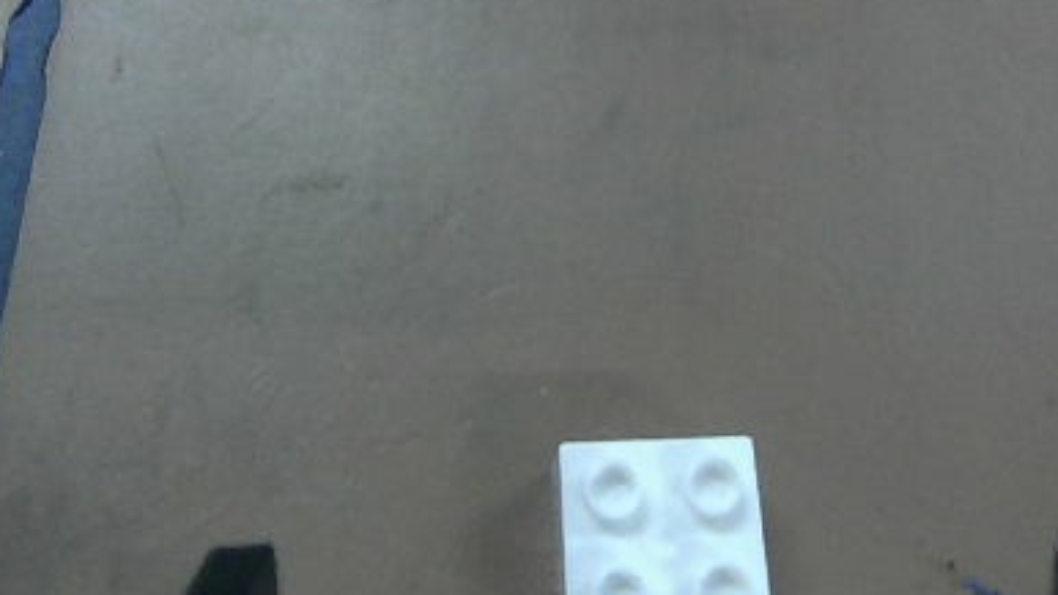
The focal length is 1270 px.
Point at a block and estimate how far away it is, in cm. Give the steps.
Pixel: (659, 516)
Edges: (565, 551), (762, 542)
Span in the image = √((762 − 565)² + (551 − 542)²) = 197 px
Physical span ≈ 3.1 cm
Depth = focal length × physical span / span in the image = 1270 × 3.1 / 197 = 20.0 cm
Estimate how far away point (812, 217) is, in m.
0.248
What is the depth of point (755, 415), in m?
0.231
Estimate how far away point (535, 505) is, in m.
0.222
